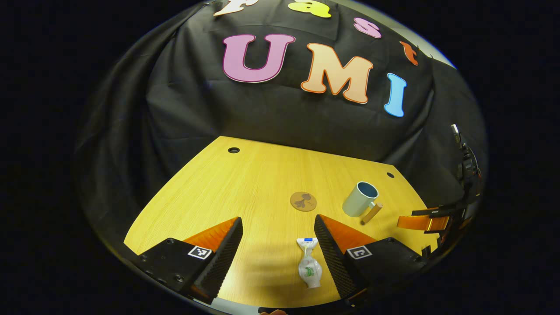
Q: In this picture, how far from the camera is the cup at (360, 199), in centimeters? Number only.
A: 31.1
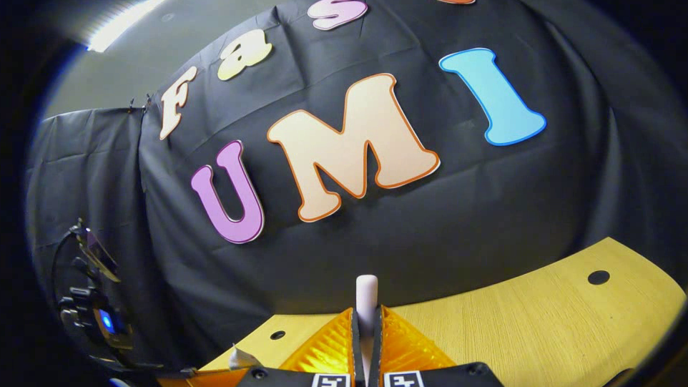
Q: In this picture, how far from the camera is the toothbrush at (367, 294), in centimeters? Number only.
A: 12.6
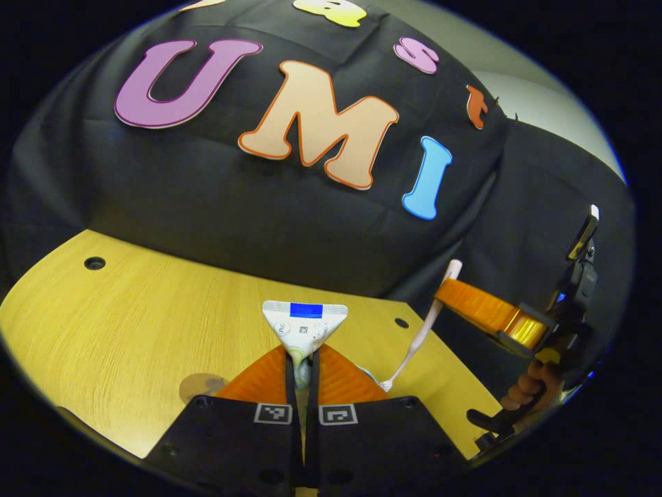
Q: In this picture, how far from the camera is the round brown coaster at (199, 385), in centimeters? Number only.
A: 19.8
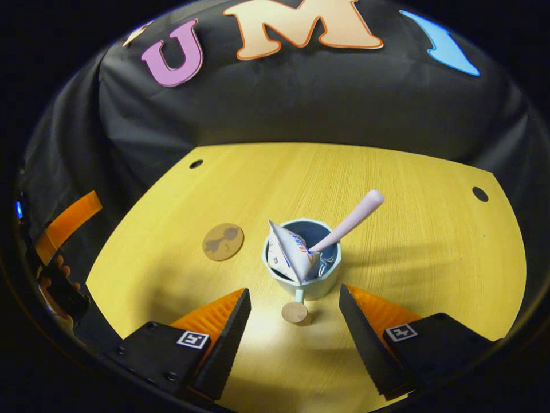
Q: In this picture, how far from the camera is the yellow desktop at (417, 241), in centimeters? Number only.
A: 21.4
